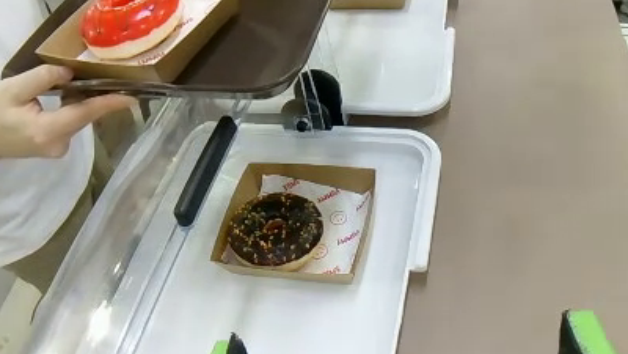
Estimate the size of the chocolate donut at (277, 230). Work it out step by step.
Real span ≈ 9.0 cm
Edges: (230, 224), (320, 236)
Apparent span = √((320 - 230)² + (236 - 224)²) = 91 px
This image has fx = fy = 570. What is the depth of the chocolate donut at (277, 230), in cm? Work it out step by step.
Depth = focal length · real span / apparent span = 570 · 9.0 / 91 = 56.4 cm
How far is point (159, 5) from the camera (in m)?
0.404
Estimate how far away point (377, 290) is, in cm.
51.1
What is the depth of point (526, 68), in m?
0.728
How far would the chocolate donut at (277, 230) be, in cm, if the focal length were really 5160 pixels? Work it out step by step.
Depth = focal length · real span / apparent span = 5160 · 9.0 / 91 = 510.3 cm
